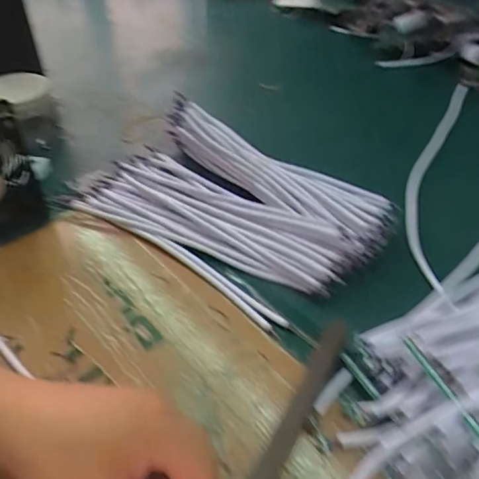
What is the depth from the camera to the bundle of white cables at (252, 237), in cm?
48.0
